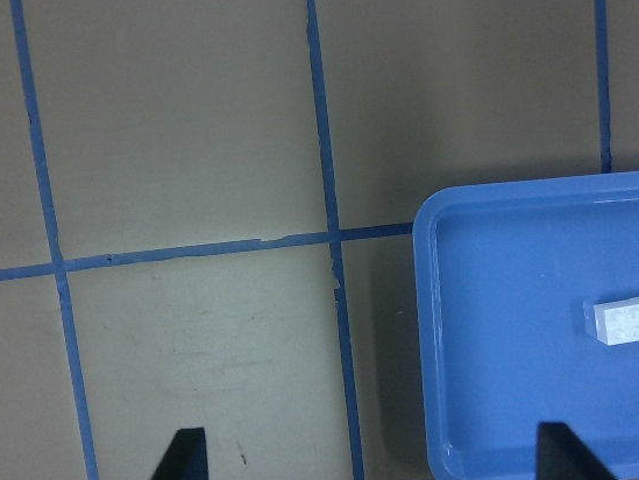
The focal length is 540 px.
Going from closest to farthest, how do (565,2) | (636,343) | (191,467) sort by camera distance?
(191,467) → (565,2) → (636,343)

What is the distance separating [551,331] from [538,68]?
229mm

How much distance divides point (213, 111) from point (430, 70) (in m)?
0.186

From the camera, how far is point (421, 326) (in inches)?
17.62

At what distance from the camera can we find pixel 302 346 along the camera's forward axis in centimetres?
48.1

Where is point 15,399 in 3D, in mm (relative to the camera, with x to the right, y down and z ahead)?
(-272, 143, 485)

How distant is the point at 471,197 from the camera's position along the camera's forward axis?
0.435 metres

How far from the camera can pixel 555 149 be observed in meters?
0.464

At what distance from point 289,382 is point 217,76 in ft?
0.898

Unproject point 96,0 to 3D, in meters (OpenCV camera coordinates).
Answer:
(-0.185, -0.198, 0.450)

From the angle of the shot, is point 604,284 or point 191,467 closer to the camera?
point 191,467

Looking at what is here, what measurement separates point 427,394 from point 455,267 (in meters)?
0.111

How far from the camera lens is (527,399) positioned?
0.486 m

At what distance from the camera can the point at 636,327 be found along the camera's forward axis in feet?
1.507

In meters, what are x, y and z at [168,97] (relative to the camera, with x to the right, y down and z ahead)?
(-0.128, -0.120, 0.458)

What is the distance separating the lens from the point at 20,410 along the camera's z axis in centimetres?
48.6

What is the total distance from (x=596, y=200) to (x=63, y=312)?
0.475 m

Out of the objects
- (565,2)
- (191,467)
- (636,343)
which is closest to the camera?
(191,467)

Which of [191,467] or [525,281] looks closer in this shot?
[191,467]

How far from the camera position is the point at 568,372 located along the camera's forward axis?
0.483 metres

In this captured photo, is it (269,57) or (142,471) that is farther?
(142,471)

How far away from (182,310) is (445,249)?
23.7 cm

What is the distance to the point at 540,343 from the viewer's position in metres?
0.480
